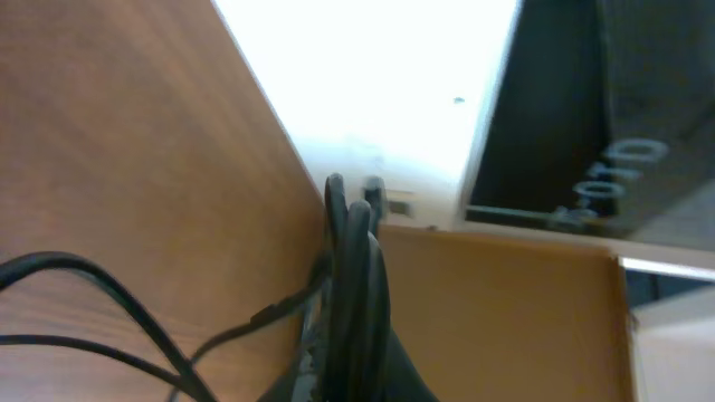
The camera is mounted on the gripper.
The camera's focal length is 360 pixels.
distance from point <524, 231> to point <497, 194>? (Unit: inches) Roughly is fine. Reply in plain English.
Straight-line distance, point <524, 231> to point <497, 194>: 8 inches.
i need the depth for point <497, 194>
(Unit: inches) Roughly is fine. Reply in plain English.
Point <497, 194> sits 35 inches from the camera.
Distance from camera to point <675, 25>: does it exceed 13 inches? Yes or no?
Yes.
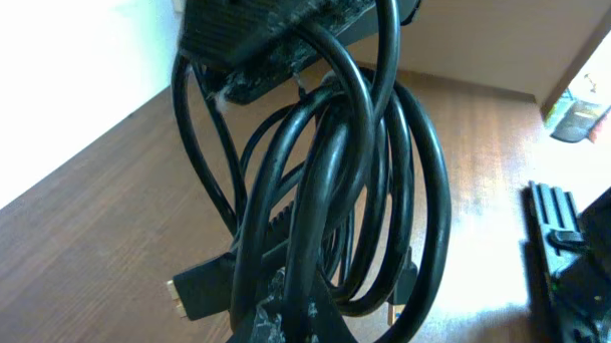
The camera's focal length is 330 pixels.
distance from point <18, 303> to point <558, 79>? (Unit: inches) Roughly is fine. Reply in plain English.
Straight-line distance, point <18, 303> to point <558, 79>: 41 inches.
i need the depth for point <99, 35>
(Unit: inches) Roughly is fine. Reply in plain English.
Point <99, 35> sits 22 inches from the camera.
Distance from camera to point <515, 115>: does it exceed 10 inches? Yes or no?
Yes.
